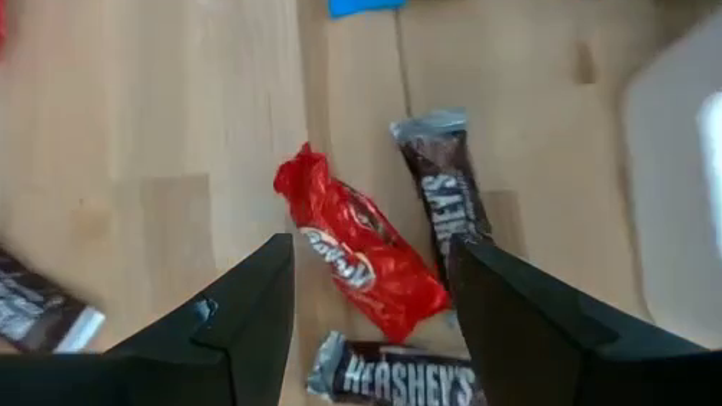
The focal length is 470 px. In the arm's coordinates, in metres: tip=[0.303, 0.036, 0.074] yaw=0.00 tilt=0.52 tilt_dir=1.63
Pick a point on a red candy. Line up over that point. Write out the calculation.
Red candy: pixel (381, 277)
Going straight down, the gripper lands at: (374, 257)
Offset right in the picture ≈ 0.003 m
Offset up in the picture ≈ -0.007 m
Picture right, in the arm's axes = (cos(yaw), sin(yaw)) = (cos(0.00), sin(0.00)) = (1.000, 0.000)
Picture up, in the arm's axes = (-sin(yaw), cos(yaw)) = (0.000, 1.000)
Move = offset right × picture right + offset up × picture up = 0.003 × (1.000, 0.000) + (-0.007) × (0.000, 1.000) = (0.003, -0.007) m
Goal = tip + move = (0.303, 0.036) + (0.003, -0.007) = (0.306, 0.029) m
Distance to move = √(0.003² + (-0.007)²) = 0.008 m
Lined up already (within 0.02 m)? 0.008 < 0.02, so yes
